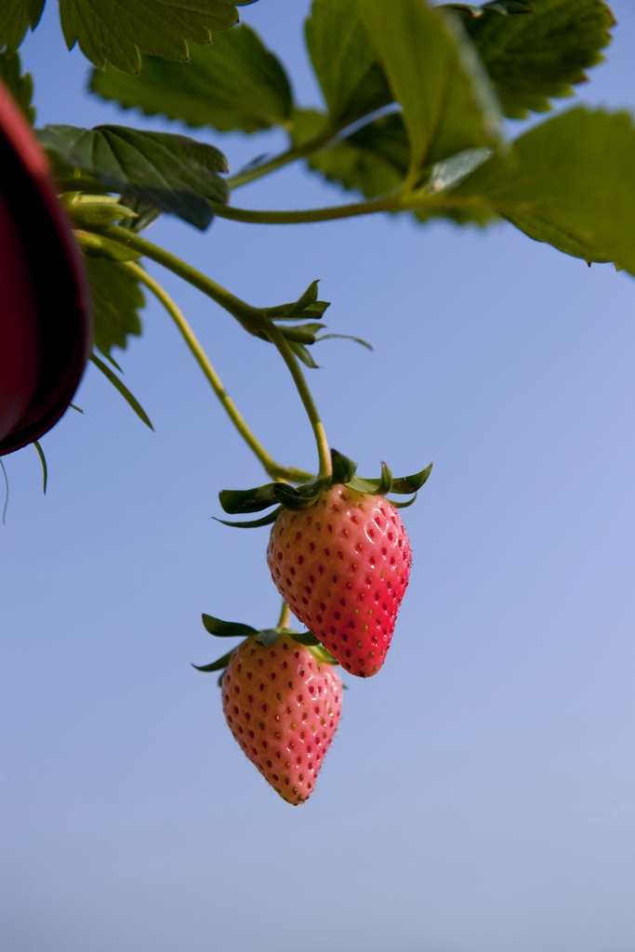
1. How wide is the green stem at (x=216, y=379), so I know how far to open the claw, in cm?
about 0.2 cm
2. The red-tipped strawberry at (x=338, y=557): how long, in cm?
about 4.1 cm
3. How long is the green calyx at (x=315, y=489), in cm?
about 4.3 cm
